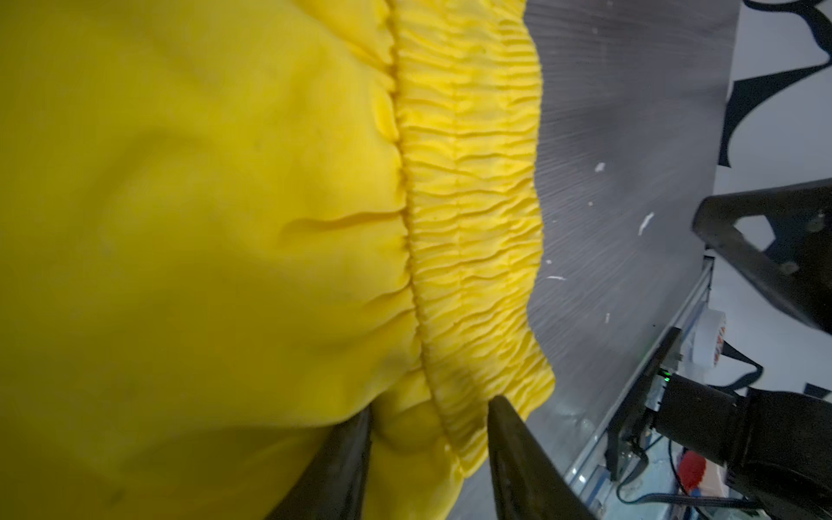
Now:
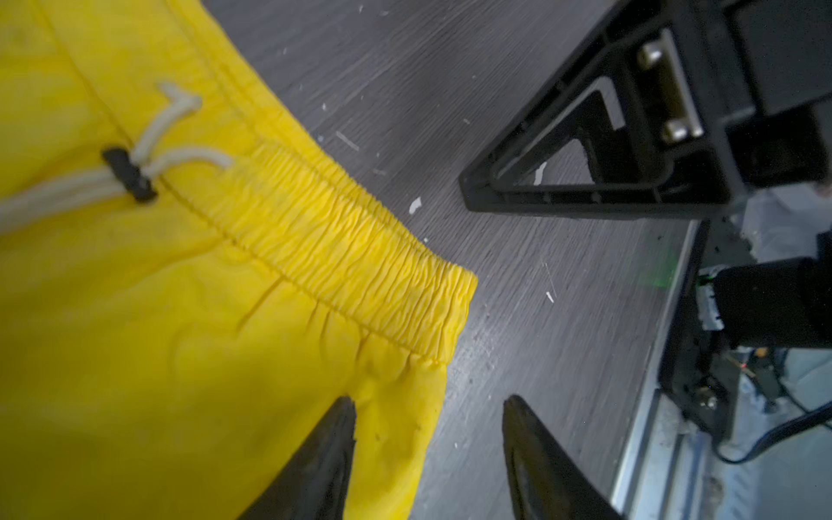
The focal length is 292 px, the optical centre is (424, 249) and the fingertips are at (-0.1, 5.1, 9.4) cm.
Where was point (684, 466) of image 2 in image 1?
[595, 487]
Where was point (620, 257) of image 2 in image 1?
[636, 321]
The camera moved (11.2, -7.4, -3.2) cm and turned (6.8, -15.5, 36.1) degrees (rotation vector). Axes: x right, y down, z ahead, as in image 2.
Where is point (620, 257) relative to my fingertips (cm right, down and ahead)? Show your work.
In image 1: (636, 321)
Lens distortion: small
Without the rotation = (636, 321) rotated by (-6.8, 15.5, -36.1) degrees = (805, 169)
Shift in x = 805 - 620 = 185 px
Pixels from centre = 805 - 424 = 381 px
Depth = (focal length * move right - pixels from centre * move ahead) / shift = (292 * 11.2 - 381 * (-3.2)) / 185 = (3270.4 - (-1219.2)) / 185 = 4489.6 / 185 = 24.3 cm
Right of the camera = (x - centre x) * depth / focal length = (620 - 424) * 24.3 / 292 = 16.3 cm
Down from the camera = (y - centre y) * depth / focal length = (257 - 249) * 24.3 / 292 = 0.7 cm
From the fingertips = (right, down, depth) - fingertips = (16.3, 0.7, 24.3) - (-0.1, 5.1, 9.4) = (16.4, -4.4, 14.9) cm
If I closed now, would that point be between the fingertips? no
